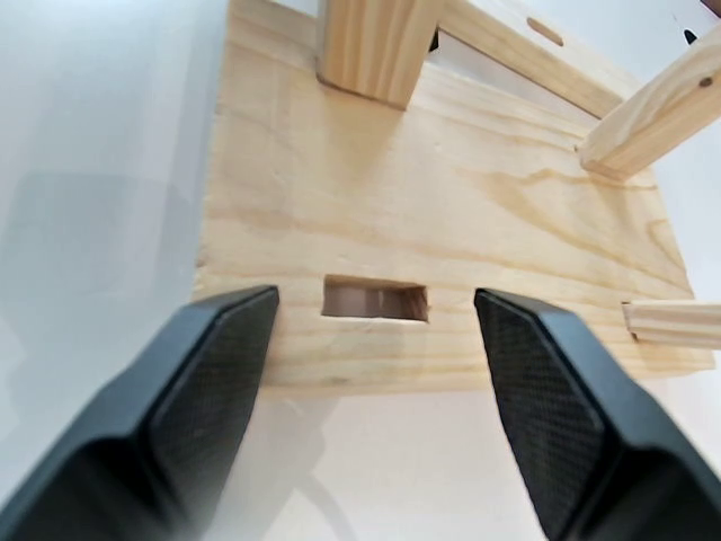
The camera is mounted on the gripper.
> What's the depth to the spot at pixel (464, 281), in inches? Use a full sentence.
Looking through the camera, the spot at pixel (464, 281) is about 5.0 inches away.
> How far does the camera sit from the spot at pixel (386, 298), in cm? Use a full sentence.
The spot at pixel (386, 298) has a depth from the camera of 11.8 centimeters.
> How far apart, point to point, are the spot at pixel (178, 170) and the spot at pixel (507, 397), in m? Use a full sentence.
A straight line from the spot at pixel (178, 170) to the spot at pixel (507, 397) would be 0.128 meters long.
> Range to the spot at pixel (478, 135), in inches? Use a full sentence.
Along the camera's viewing axis, the spot at pixel (478, 135) is 6.0 inches out.
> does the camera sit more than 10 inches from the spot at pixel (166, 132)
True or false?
false
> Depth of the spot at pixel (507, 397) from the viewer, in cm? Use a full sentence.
The distance from the camera to the spot at pixel (507, 397) is 8.1 centimeters.
